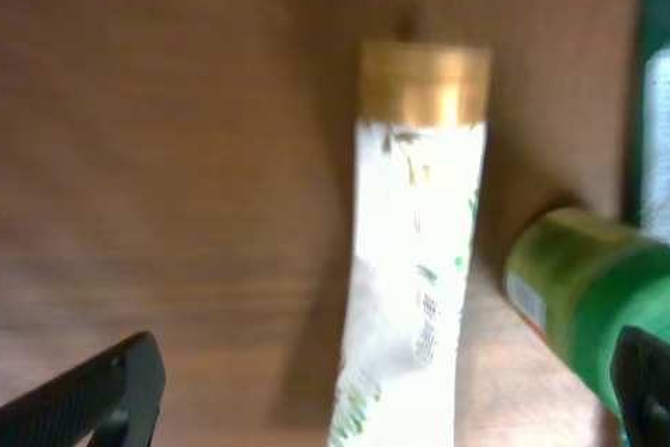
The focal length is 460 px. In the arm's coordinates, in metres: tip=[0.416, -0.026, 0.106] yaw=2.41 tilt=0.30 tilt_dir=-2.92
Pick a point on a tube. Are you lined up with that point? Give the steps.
Tube: pixel (424, 80)
Spot straight below the gripper: (342, 212)
Offset right in the image ≈ 0.027 m
Offset up in the image ≈ 0.059 m
Image right, in the arm's axes = (cos(yaw), sin(yaw)) = (cos(2.41), sin(2.41)) = (-0.744, 0.668)
Image up, in the arm's axes = (-sin(yaw), cos(yaw)) = (-0.668, -0.744)
Move = offset right × image right + offset up × image up = 0.027 × (-0.744, 0.668) + 0.059 × (-0.668, -0.744) = (-0.059, -0.026) m
Goal = tip + move = (0.416, -0.026) + (-0.059, -0.026) = (0.357, -0.052) m
Distance to move = √((-0.059)² + (-0.026)²) = 0.064 m
Lined up (within 0.02 m)? 0.064 ≥ 0.02, so no
